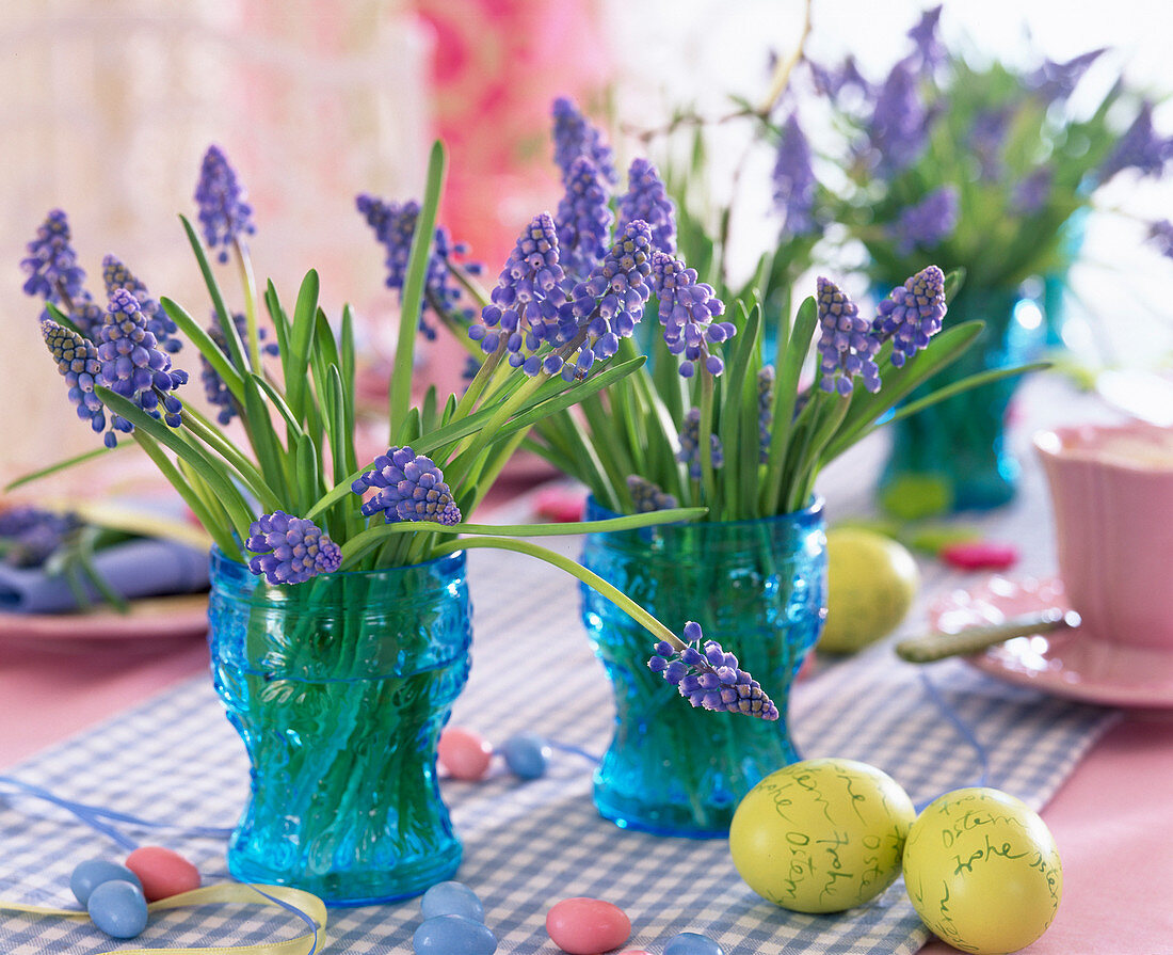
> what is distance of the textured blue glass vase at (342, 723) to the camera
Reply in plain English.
From the viewpoint of this photo, the textured blue glass vase at (342, 723) is 24.2 in away.
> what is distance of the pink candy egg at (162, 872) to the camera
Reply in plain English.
From the viewpoint of this photo, the pink candy egg at (162, 872) is 24.9 in away.
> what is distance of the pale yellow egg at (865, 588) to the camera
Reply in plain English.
From the viewpoint of this photo, the pale yellow egg at (865, 588) is 33.8 in away.
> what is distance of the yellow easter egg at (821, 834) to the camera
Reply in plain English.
From the viewpoint of this photo, the yellow easter egg at (821, 834) is 23.8 in away.
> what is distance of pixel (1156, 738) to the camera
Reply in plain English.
From the viewpoint of this photo, pixel (1156, 738) is 29.8 in away.
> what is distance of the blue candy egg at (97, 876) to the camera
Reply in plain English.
From the viewpoint of this photo, the blue candy egg at (97, 876) is 24.8 in away.
